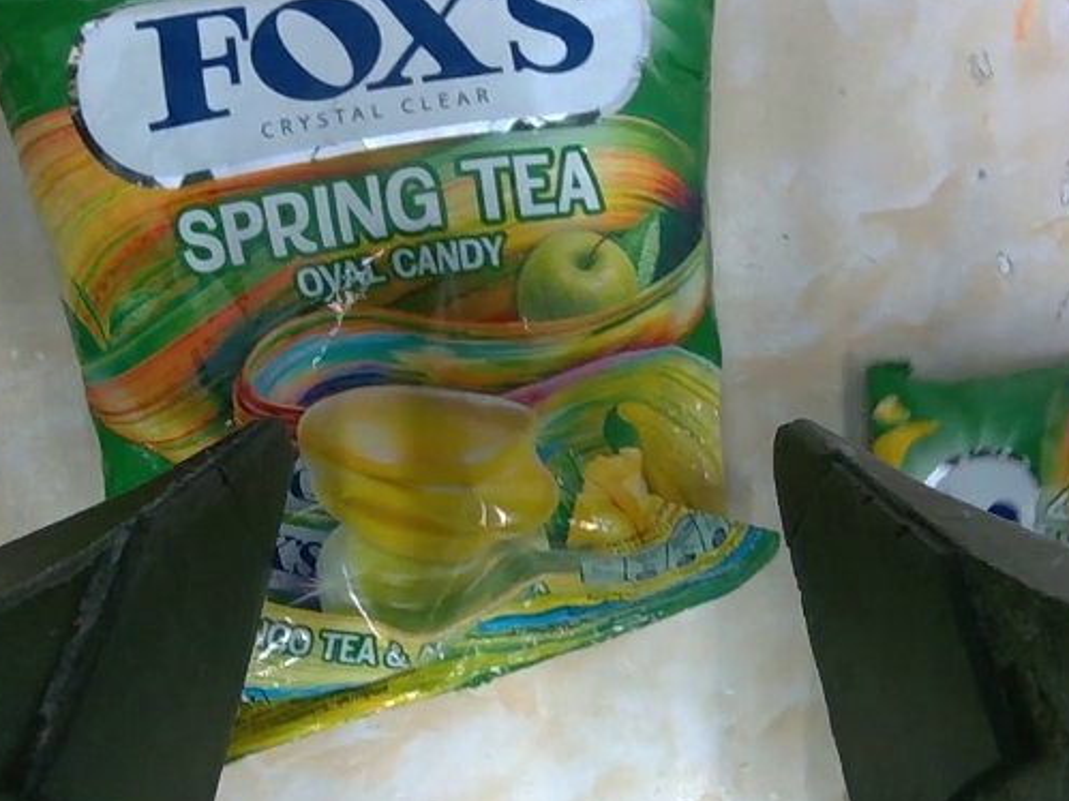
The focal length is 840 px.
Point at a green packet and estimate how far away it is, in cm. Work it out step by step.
Pixel: (356, 108)
Edges: (70, 319), (707, 132)
Span in the image = sqrt((707 - 70)^2 + (319 - 132)^2) = 664 px
Actual span: about 11.9 cm
Depth = focal length * actual span / span in the image = 840 * 11.9 / 664 = 15.1 cm
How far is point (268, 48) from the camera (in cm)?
13.9
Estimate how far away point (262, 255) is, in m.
0.14
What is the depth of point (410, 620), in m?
0.15
